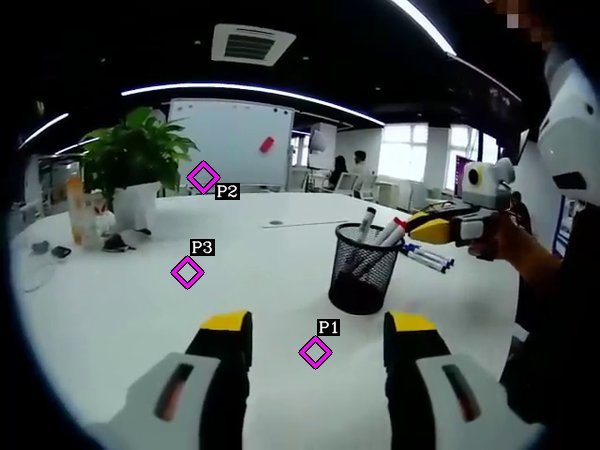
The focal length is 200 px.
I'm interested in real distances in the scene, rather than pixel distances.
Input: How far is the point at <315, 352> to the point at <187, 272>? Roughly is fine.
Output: around 25 cm
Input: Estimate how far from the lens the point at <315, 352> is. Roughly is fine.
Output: around 18 cm
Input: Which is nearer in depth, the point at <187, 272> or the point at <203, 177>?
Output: the point at <187, 272>
